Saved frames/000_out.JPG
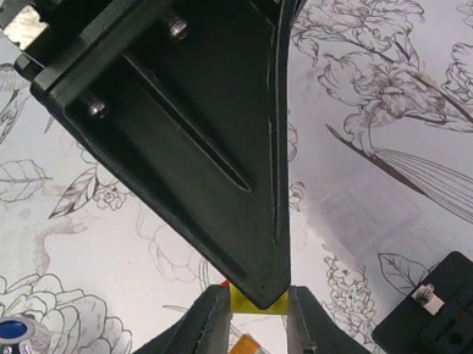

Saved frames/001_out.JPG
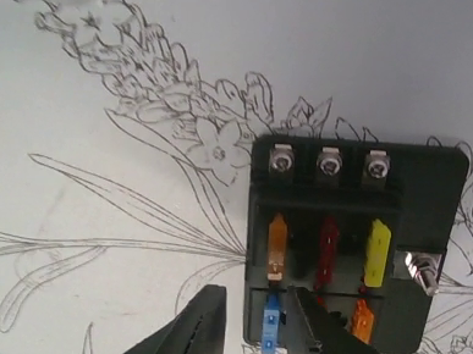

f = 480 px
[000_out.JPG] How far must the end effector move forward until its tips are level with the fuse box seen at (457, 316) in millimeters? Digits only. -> 64
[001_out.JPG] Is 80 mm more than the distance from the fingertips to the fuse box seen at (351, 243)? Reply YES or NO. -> YES
